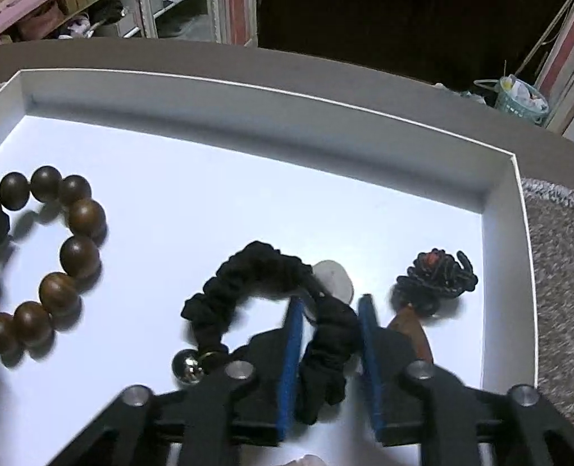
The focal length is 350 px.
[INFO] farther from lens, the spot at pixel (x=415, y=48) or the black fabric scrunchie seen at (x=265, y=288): The spot at pixel (x=415, y=48).
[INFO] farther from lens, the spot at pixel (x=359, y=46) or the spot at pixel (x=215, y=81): The spot at pixel (x=359, y=46).
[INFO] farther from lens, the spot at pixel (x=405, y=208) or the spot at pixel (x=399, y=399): The spot at pixel (x=405, y=208).
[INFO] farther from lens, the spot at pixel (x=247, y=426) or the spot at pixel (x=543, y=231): The spot at pixel (x=543, y=231).
